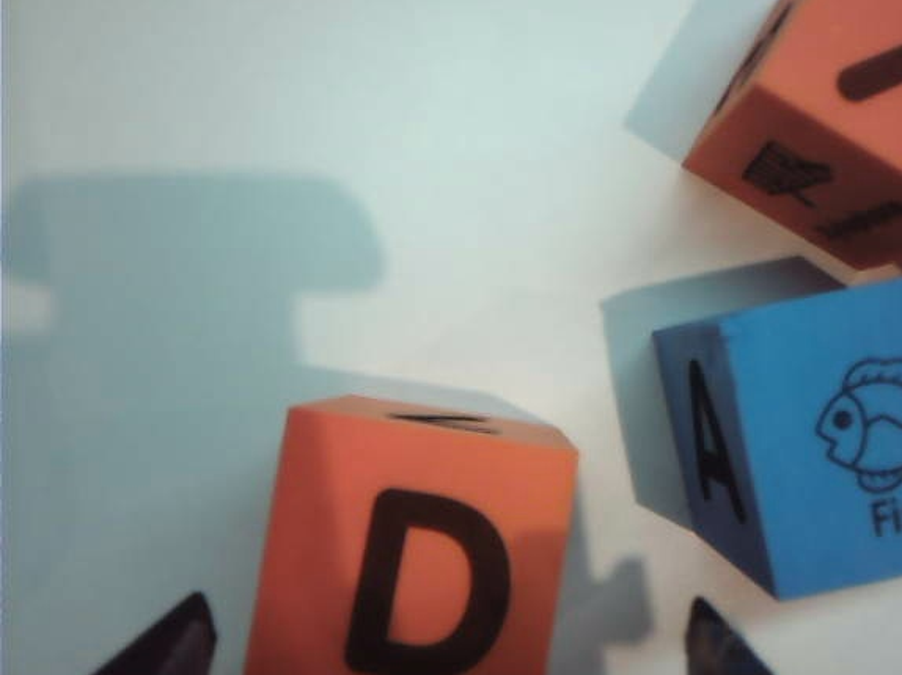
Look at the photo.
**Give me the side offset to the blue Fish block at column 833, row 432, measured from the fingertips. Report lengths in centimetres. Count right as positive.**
6.3

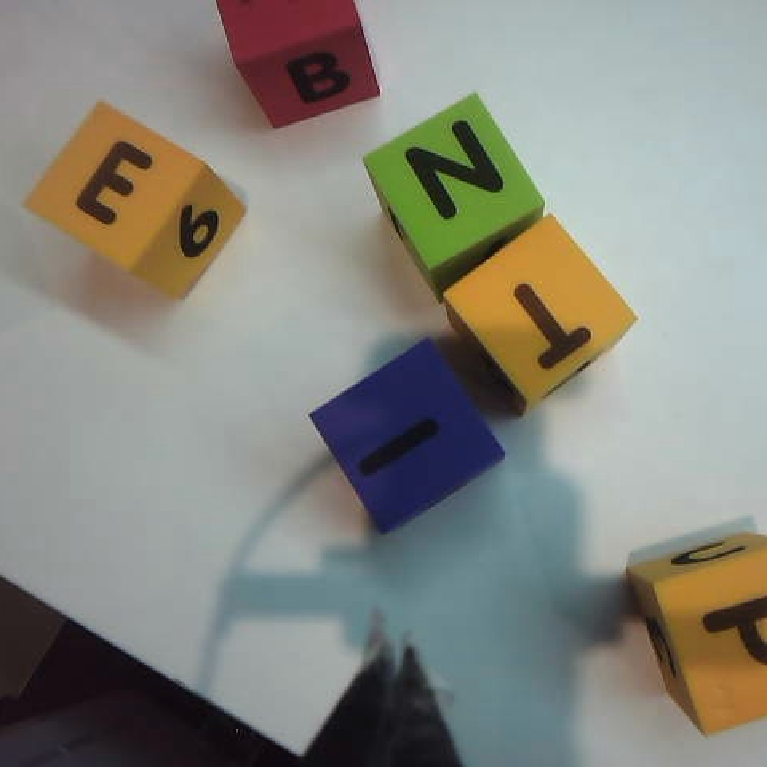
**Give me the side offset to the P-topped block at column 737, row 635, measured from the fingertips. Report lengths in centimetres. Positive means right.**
9.7

